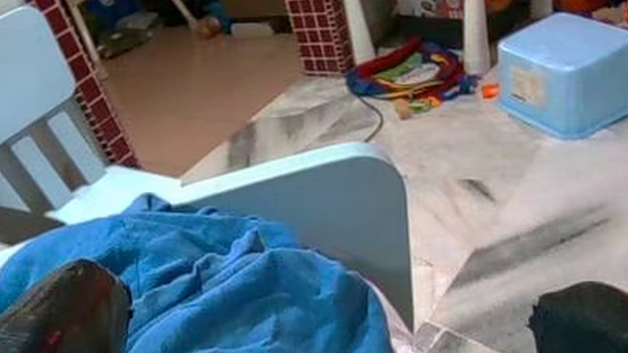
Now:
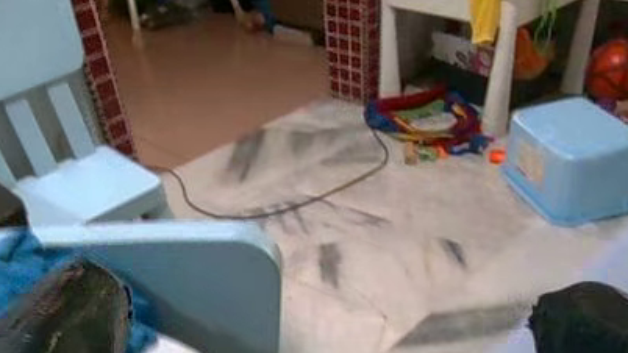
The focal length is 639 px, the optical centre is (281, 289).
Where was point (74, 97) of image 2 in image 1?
[73, 123]
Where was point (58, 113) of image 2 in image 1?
[62, 142]
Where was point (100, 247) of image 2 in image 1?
[224, 196]
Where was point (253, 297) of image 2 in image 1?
[383, 213]
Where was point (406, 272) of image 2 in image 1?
[438, 218]
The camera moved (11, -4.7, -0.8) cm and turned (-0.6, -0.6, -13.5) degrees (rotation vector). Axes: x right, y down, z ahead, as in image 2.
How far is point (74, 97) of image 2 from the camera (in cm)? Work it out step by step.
Same point in image 1: (73, 123)
Lens distortion: small
Without the rotation = (73, 123) rotated by (0.6, 0.6, 13.5) degrees = (125, 73)
Shift in x = 125 - 74 = 51 px
Pixels from centre = 125 - 281 = -156 px
Depth = (focal length × move right - pixels from centre × move ahead) / shift = (639 × 11 - (-156) × (-0.8)) / 51 = (7029 - 124.8) / 51 = 6904.2 / 51 = 135.4 cm
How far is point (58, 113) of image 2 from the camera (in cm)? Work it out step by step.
Same point in image 1: (62, 142)
Lens distortion: small
Without the rotation = (62, 142) rotated by (0.6, 0.6, 13.5) degrees = (110, 89)
Shift in x = 110 - 58 = 52 px
Pixels from centre = 110 - 281 = -171 px
Depth = (focal length × move right - pixels from centre × move ahead) / shift = (639 × 11 - (-171) × (-0.8)) / 52 = (7029 - 136.8) / 52 = 6892.2 / 52 = 132.5 cm
